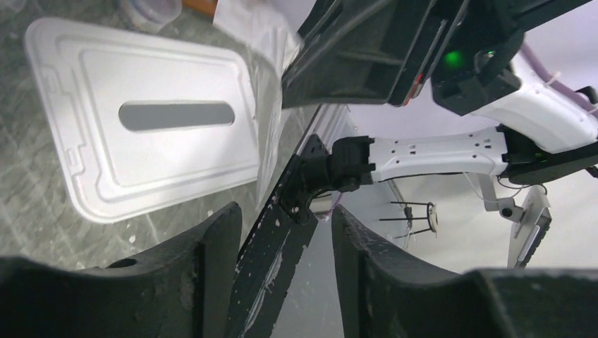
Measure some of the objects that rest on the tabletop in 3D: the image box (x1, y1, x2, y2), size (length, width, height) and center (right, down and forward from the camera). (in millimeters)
1. white plastic lid: [25, 18, 260, 223], [272, 209, 15], [-157, -64, 394] mm

